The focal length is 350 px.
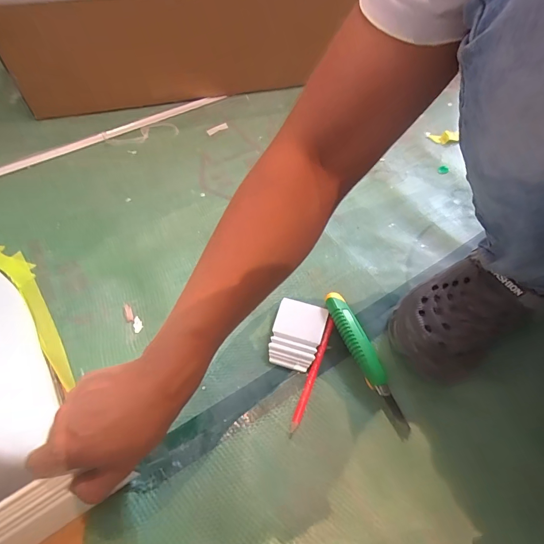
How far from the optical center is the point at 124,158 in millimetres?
729

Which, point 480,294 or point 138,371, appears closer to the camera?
point 138,371

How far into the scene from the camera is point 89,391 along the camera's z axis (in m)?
0.296

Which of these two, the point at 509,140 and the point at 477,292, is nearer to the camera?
the point at 509,140

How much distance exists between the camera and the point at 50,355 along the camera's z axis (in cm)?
46.8

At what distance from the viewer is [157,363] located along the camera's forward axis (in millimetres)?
293

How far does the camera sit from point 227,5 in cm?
76.0

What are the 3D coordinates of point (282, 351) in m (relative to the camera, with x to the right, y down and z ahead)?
(0.014, 0.109, 0.481)

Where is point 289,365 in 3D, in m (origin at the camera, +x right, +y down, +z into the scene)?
(0.024, 0.127, 0.474)

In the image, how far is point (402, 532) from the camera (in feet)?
1.214

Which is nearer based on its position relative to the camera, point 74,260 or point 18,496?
point 18,496

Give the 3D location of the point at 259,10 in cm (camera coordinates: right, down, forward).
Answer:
(-2.8, -58.0, 78.0)

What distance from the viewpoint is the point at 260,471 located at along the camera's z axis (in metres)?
0.401

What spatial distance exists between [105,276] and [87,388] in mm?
285

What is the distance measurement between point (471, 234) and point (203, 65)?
2.599 ft

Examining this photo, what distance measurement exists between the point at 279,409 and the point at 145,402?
8.06 inches

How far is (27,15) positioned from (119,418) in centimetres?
77.7

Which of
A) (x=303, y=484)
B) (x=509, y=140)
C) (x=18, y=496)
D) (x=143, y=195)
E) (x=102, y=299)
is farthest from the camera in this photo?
(x=143, y=195)

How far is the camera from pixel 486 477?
1.319 feet

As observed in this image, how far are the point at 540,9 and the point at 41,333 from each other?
59.1 cm

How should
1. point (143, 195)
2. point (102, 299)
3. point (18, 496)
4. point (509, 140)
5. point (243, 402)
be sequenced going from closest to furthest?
point (509, 140)
point (18, 496)
point (243, 402)
point (102, 299)
point (143, 195)

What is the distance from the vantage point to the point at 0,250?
577 millimetres

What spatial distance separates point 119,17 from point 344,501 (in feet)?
3.065
